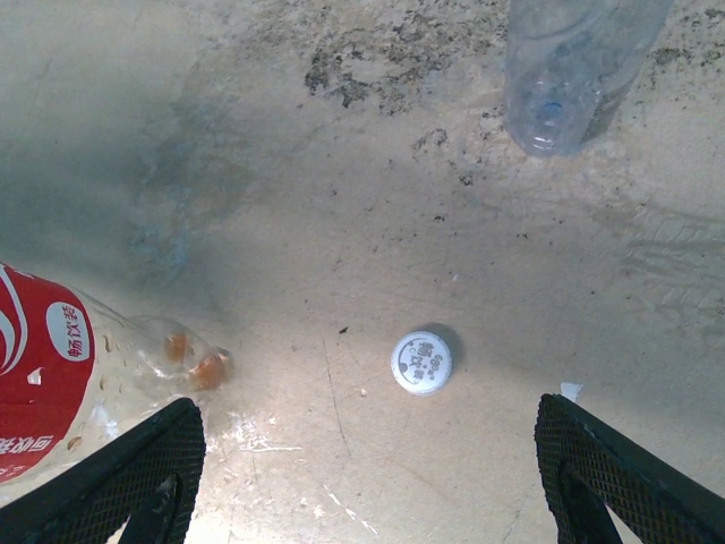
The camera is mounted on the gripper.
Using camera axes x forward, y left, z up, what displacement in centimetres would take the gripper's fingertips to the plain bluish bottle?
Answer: [6.5, -7.6, 11.2]
